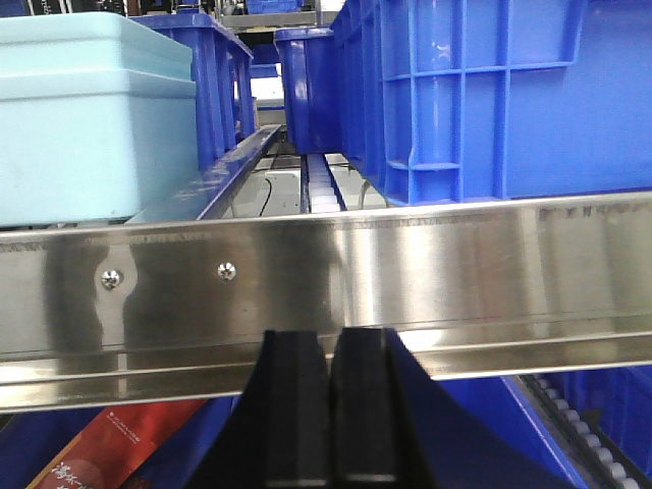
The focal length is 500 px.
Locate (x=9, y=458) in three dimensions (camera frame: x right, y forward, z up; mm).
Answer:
(-499, 801, -364)

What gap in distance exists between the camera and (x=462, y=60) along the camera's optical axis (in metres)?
0.289

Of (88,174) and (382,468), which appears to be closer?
(382,468)

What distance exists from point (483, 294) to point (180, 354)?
162 millimetres

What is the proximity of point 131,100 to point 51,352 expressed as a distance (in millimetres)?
174

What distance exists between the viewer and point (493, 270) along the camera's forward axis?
26.3 centimetres

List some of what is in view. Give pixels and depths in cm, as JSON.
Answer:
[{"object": "shelf", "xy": [448, 270], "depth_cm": 26.1}, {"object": "rail", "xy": [428, 269], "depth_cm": 26.1}, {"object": "bin", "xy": [92, 123], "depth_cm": 33.2}]

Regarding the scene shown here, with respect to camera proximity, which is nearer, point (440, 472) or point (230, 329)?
point (440, 472)

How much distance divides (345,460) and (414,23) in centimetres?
26.6

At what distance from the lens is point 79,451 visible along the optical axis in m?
0.708

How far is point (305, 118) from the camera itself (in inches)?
29.84

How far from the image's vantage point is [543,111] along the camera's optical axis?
307mm

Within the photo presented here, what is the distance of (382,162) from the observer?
0.365 metres

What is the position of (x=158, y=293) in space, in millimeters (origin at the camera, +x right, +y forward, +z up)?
(-84, 253, -33)

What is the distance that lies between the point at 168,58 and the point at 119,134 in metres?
0.142

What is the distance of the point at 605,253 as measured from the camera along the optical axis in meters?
0.265

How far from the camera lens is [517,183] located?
320mm

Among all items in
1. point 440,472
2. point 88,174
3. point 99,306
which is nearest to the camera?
point 440,472
